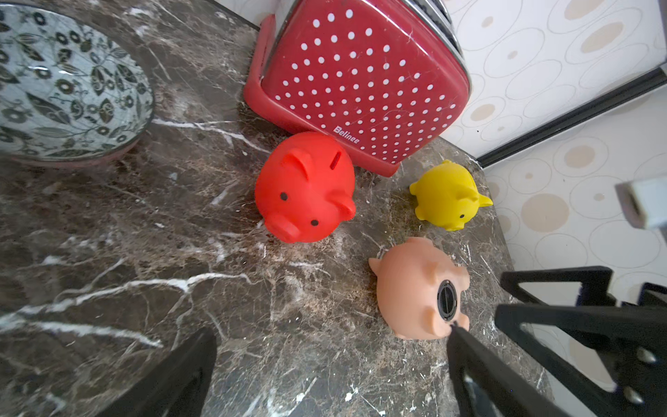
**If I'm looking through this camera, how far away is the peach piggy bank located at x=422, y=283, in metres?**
0.273 m

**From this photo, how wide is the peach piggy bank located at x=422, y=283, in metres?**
0.122 m

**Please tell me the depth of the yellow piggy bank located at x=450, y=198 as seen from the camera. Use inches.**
15.9 in

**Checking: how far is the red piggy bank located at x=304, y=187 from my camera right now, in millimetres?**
211 mm

